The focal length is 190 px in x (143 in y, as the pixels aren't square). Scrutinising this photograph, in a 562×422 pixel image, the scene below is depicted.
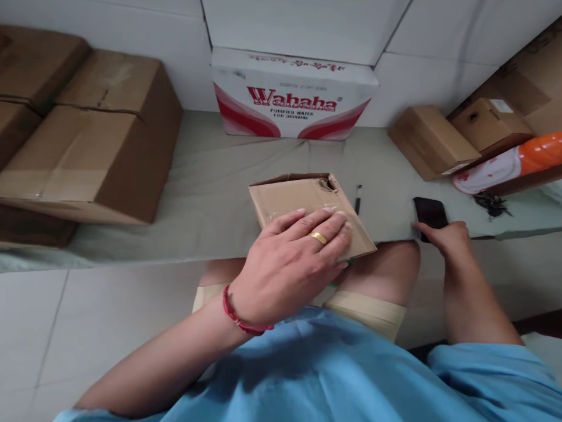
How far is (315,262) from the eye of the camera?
162 millimetres

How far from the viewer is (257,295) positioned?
0.552 feet

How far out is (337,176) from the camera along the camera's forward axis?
19.97 inches

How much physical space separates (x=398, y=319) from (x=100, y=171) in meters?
0.658

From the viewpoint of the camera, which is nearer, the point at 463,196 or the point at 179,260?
the point at 179,260

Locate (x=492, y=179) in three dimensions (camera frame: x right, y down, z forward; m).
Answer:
(0.541, -0.107, 0.447)

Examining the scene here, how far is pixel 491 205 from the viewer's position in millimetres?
501

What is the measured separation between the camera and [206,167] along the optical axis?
0.481 metres

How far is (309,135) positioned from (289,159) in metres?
0.113

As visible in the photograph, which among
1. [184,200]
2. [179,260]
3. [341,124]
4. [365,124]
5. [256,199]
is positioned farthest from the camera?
[365,124]

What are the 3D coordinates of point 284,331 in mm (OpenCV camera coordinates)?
(6, 258, 312)

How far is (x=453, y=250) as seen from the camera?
0.338 metres

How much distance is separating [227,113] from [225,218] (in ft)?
1.046

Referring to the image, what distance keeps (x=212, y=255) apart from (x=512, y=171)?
718 mm

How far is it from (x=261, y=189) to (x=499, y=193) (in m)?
0.715

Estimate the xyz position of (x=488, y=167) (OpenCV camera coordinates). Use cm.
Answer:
(53.1, -14.7, 45.0)

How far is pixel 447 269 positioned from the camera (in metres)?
0.342

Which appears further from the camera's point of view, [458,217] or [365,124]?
[365,124]

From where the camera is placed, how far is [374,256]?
47.0cm

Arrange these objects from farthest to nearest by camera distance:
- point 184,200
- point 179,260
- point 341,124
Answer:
point 341,124 → point 184,200 → point 179,260

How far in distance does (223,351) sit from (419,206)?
55.2cm

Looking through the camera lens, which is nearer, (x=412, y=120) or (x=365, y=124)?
(x=412, y=120)

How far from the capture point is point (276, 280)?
166mm
